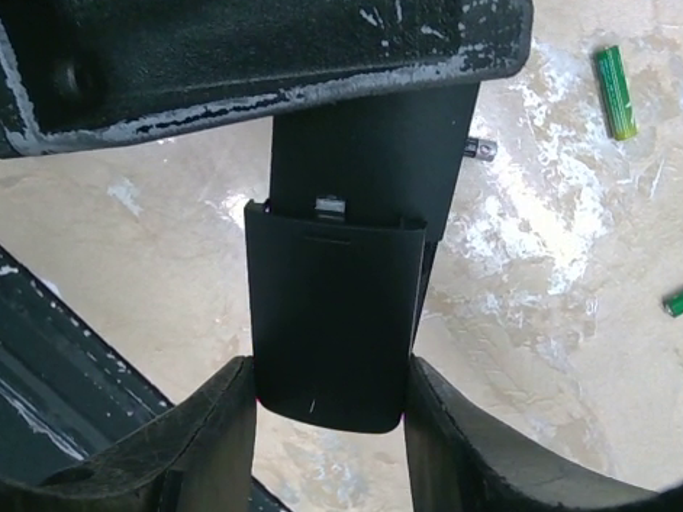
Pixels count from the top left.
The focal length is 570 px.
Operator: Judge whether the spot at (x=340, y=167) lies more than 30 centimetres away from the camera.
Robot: nope
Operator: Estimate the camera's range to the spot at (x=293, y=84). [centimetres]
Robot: 9.3 centimetres
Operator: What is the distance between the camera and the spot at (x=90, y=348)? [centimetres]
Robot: 31.1 centimetres
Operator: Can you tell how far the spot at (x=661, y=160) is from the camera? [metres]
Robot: 0.289 metres
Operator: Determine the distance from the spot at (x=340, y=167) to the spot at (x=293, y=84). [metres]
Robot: 0.024 metres
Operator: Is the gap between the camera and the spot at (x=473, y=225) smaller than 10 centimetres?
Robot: nope
